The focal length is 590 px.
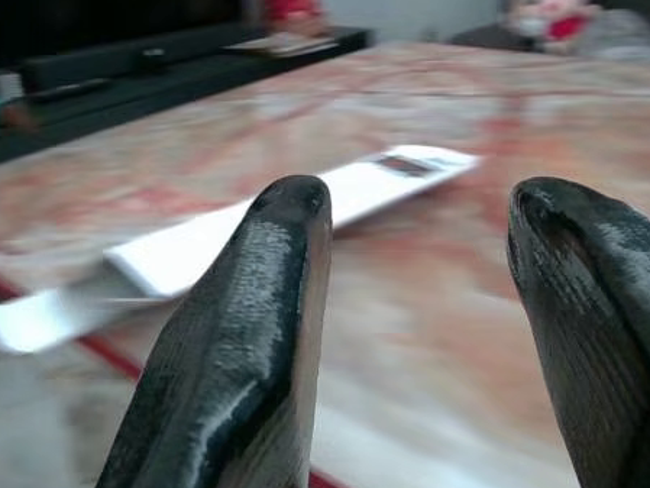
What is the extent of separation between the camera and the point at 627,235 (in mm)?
71

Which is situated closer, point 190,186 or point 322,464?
point 322,464

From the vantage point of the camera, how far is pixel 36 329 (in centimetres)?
32.1

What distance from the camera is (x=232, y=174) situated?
1.698ft

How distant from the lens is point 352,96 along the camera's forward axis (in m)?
0.762

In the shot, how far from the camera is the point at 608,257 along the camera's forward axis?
0.221ft

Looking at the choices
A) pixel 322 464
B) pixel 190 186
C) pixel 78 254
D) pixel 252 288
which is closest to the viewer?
pixel 252 288

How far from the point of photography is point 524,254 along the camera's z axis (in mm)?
92

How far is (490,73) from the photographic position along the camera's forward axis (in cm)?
86.2

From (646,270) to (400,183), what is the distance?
34.6 centimetres

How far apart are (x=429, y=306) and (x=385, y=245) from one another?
0.076m

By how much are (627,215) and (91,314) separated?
0.303 metres

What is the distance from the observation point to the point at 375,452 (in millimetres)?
248

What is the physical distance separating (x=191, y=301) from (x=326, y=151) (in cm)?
50.4

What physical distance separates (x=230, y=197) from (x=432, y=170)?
0.535 feet

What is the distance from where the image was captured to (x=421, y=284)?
354 mm

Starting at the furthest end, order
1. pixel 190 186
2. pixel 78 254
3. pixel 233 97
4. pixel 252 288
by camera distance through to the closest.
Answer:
pixel 233 97 > pixel 190 186 > pixel 78 254 > pixel 252 288

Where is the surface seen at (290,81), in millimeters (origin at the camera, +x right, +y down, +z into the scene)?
(-50, -236, 834)

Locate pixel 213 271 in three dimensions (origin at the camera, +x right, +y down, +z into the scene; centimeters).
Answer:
(-1.3, 0.3, 6.9)

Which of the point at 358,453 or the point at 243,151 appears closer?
the point at 358,453

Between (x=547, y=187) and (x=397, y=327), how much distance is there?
9.33 inches

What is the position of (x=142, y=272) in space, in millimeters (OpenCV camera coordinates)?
(-94, 14, 306)

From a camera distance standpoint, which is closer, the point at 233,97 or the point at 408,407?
the point at 408,407
